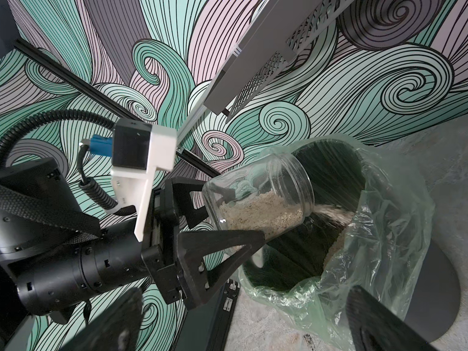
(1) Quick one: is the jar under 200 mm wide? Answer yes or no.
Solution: Yes.
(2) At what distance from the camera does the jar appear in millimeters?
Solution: Roughly 216 mm.
